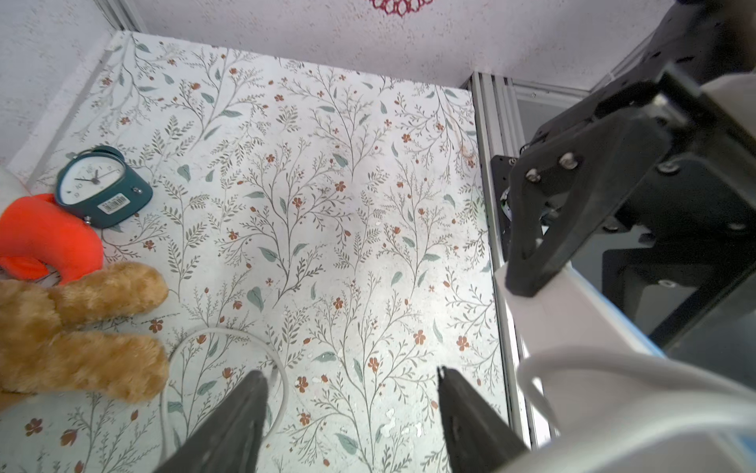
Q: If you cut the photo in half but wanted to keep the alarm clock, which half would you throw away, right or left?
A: right
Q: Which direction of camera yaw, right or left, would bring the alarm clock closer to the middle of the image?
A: left
